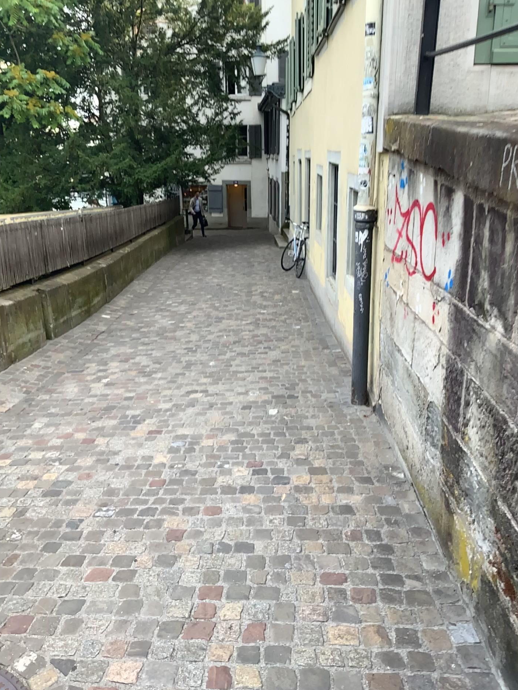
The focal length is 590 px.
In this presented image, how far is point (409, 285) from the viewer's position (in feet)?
10.4

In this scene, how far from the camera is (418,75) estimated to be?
338cm

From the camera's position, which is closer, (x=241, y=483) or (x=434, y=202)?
(x=434, y=202)

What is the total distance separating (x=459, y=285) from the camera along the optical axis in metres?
2.24

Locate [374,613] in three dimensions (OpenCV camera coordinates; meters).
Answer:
(0.42, 0.97, 2.14)

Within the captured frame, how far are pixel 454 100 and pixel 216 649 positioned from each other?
3101 millimetres

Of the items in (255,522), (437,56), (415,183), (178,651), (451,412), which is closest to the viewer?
(178,651)

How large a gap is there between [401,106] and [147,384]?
2.84m

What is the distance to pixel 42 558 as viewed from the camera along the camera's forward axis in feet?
8.34

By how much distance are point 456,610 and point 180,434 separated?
2142 millimetres

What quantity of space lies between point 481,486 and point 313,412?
2222mm

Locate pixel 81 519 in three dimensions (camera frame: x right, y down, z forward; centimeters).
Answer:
(-85, 84, 284)

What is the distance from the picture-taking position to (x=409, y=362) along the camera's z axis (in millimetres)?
3143

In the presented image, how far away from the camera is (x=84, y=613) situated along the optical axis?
2202mm

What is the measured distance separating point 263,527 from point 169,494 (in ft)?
1.95

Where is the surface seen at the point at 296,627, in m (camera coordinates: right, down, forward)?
(0.13, 1.00, 2.08)

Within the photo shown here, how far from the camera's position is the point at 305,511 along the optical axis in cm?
286

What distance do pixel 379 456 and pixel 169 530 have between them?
1316mm

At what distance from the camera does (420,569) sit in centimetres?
238

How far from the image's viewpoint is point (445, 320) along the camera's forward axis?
7.97ft

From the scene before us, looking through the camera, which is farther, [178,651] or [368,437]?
[368,437]

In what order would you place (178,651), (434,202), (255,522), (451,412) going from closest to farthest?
1. (178,651)
2. (451,412)
3. (434,202)
4. (255,522)

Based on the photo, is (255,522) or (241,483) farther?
(241,483)
